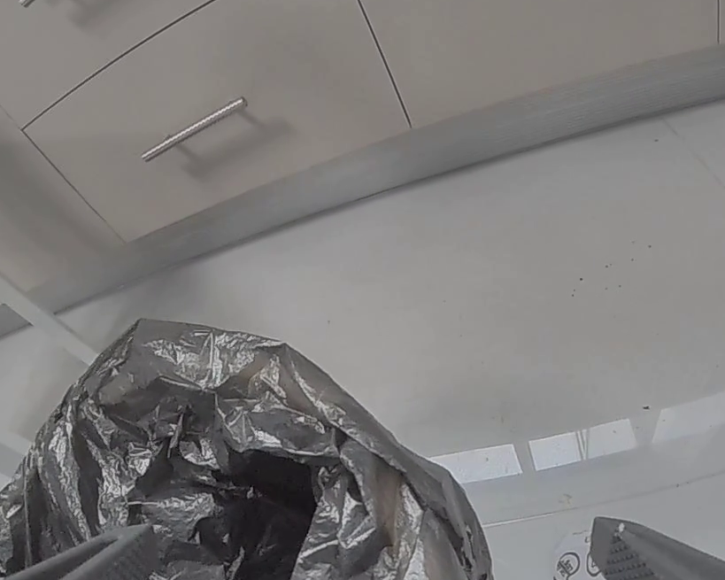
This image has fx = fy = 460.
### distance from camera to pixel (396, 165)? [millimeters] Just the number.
626

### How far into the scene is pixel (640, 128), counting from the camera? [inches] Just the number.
21.2

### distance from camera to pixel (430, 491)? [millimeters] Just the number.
118

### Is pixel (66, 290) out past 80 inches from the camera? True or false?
False.

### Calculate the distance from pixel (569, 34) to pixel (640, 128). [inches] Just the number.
7.9

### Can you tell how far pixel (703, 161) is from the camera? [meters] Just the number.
0.460

